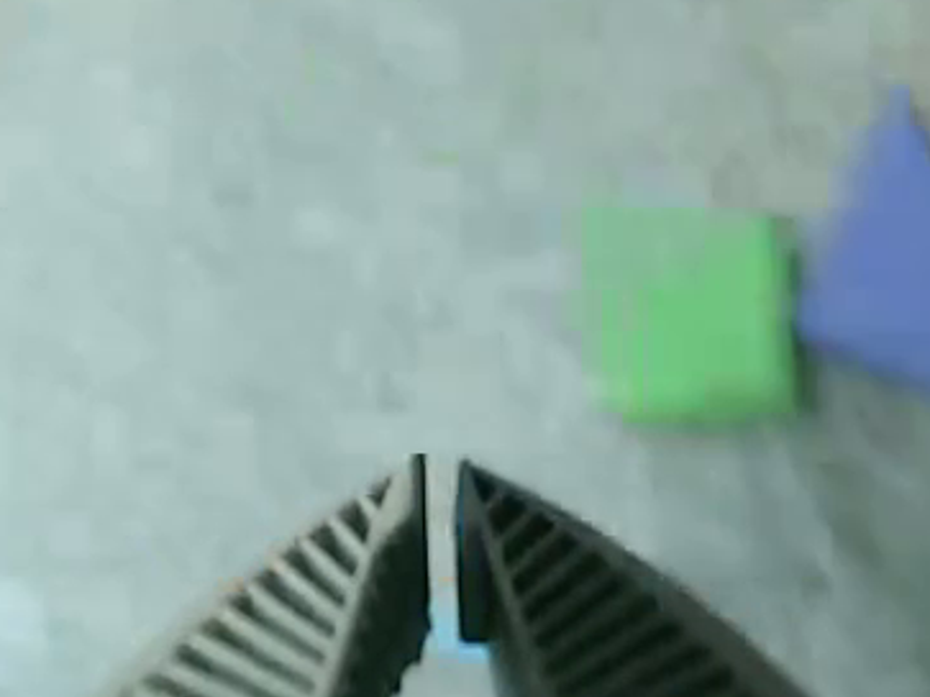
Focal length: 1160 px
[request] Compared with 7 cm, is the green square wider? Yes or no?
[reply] No.
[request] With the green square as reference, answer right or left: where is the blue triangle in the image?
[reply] right
